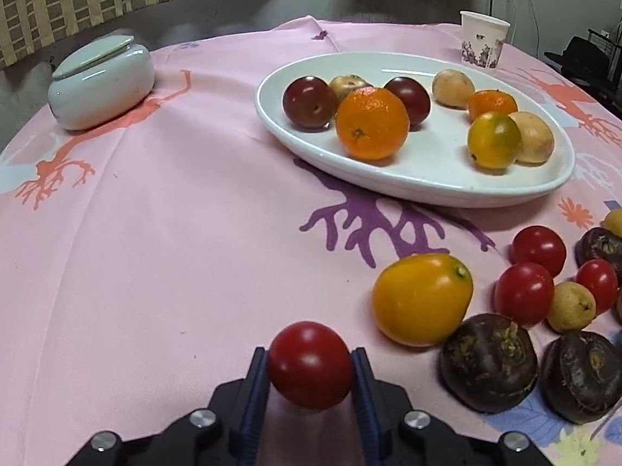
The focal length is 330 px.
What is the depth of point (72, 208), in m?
0.195
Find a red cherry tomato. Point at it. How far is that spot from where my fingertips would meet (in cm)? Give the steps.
Where the fingertips would meet: pixel (307, 357), depth ≈ 13.1 cm
Red cherry tomato: pixel (309, 366), depth ≈ 10.4 cm
Forward = object depth - fingertip depth = 10.4 - 13.1 = -2.7 cm
Right of the fingertips ≈ 0.1 cm
Down from the fingertips ≈ -0.4 cm
Total distance = sqrt(forward^2 + right^2 + down^2) = sqrt((-2.7)^2 + 0.1^2 + (-0.4)^2) = 2.7 cm
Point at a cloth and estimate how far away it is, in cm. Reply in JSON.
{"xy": [113, 273], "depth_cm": 16.0}
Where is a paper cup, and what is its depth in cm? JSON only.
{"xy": [484, 33], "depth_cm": 30.3}
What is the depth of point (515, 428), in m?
0.106
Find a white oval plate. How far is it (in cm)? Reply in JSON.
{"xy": [433, 170], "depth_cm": 19.8}
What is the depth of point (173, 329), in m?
0.141
